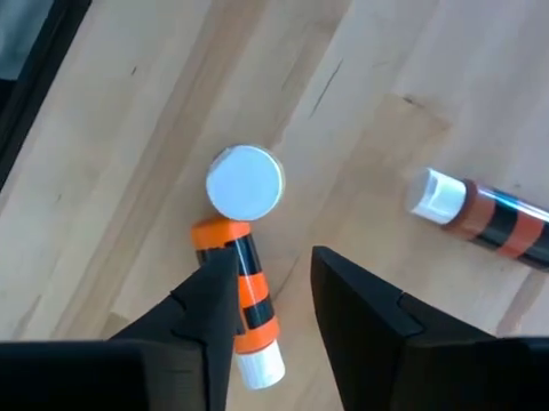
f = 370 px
> how far is the spot at (53, 172) from the spot at (13, 121) in real life
Measure in centimetres. Round it. Number only.
4
> The spot at (365, 252) — depth in centimetres? Round it. Number only.
24
> Tell me the distance from the camera to the spot at (13, 121). Measure in centimetres. Round it. Number only.
22
> From the camera, how far is the spot at (509, 43) in centimetres? Round it. Number only.
23
> The spot at (520, 346) or the spot at (82, 240), which one's closer?
spot at (520, 346)
> Distance of the spot at (82, 240) relative to the spot at (520, 346) in centimetres? Round it. Number only.
24
> how far away is the spot at (53, 172) from the camera in this shot
Measure in centimetres. Round it. Number only.
22
